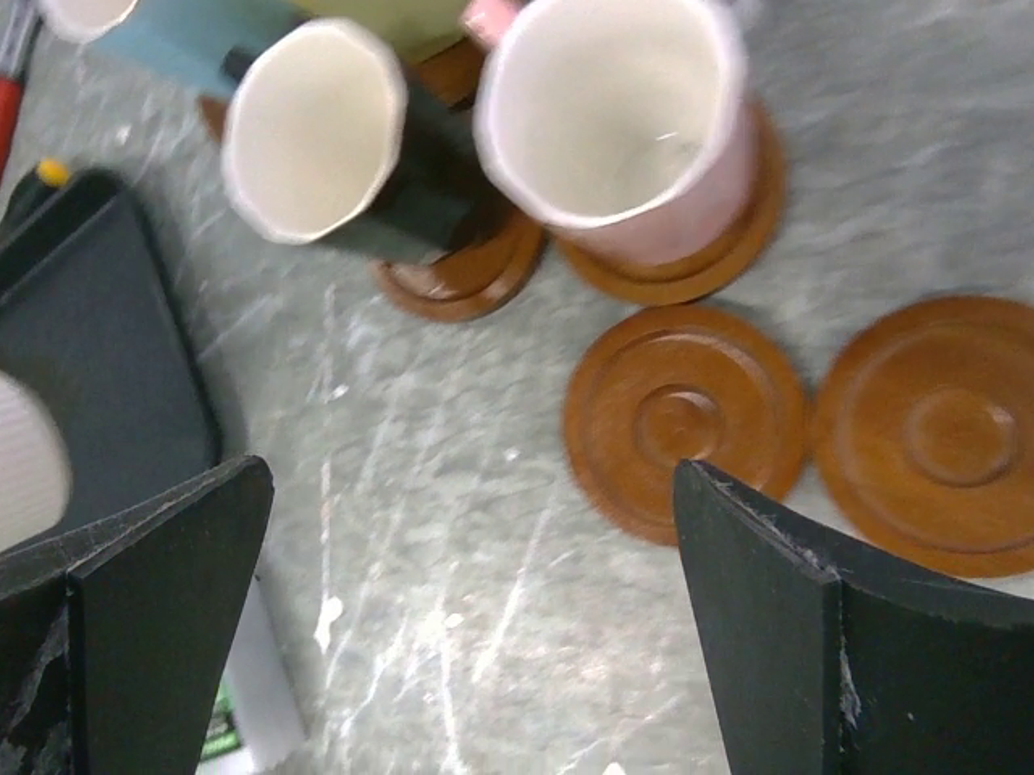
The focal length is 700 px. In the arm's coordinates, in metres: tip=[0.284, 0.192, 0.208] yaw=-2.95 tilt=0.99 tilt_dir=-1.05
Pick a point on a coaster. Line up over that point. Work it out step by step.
Coaster: at (687, 388)
Where the gripper would land: (674, 441)
Error right in the picture: about 0.008 m
Error up in the picture: about 0.024 m
Picture right, in the arm's axes = (cos(yaw), sin(yaw)) = (cos(-2.95), sin(-2.95)) = (-0.982, -0.190)
Picture up, in the arm's axes = (-sin(yaw), cos(yaw)) = (0.190, -0.982)
Move = error right * picture right + error up * picture up = 0.008 * (-0.982, -0.190) + 0.024 * (0.190, -0.982) = (-0.003, -0.025) m
Target = tip + move = (0.284, 0.192) + (-0.003, -0.025) = (0.281, 0.167) m
Distance to move = sqrt((-0.003)^2 + (-0.025)^2) = 0.025 m
Lined up already (within 0.02 m)? 0.025 >= 0.02, so no
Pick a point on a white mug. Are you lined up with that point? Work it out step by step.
White mug: at (614, 128)
Where the gripper would land: (674, 441)
Error right in the picture: about -0.013 m
Error up in the picture: about 0.133 m
Picture right, in the arm's axes = (cos(yaw), sin(yaw)) = (cos(-2.95), sin(-2.95)) = (-0.982, -0.190)
Picture up, in the arm's axes = (-sin(yaw), cos(yaw)) = (0.190, -0.982)
Move = error right * picture right + error up * picture up = -0.013 * (-0.982, -0.190) + 0.133 * (0.190, -0.982) = (0.038, -0.128) m
Target = tip + move = (0.284, 0.192) + (0.038, -0.128) = (0.322, 0.064) m
Distance to move = sqrt(0.038^2 + (-0.128)^2) = 0.134 m
Lined up (within 0.02 m)? 0.134 >= 0.02, so no
